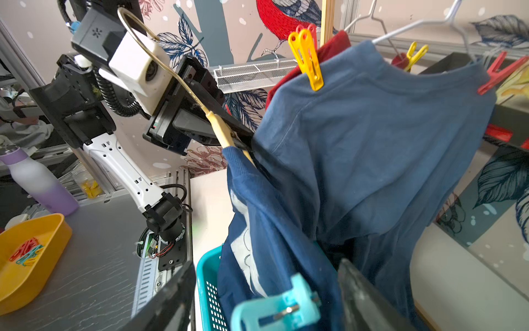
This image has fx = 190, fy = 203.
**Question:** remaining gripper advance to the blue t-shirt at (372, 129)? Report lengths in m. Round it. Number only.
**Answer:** 0.19

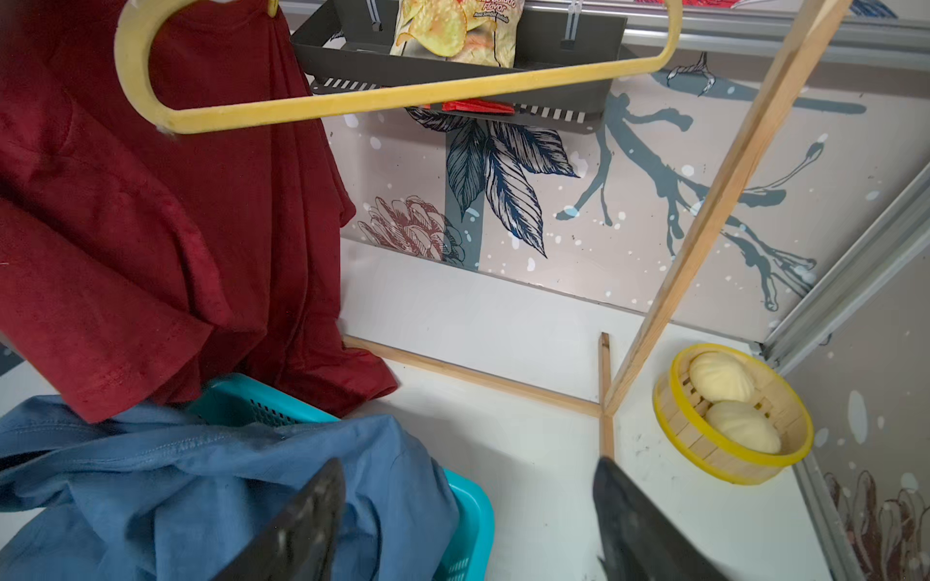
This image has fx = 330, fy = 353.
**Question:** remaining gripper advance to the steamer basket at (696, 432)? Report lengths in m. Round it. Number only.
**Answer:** 0.23

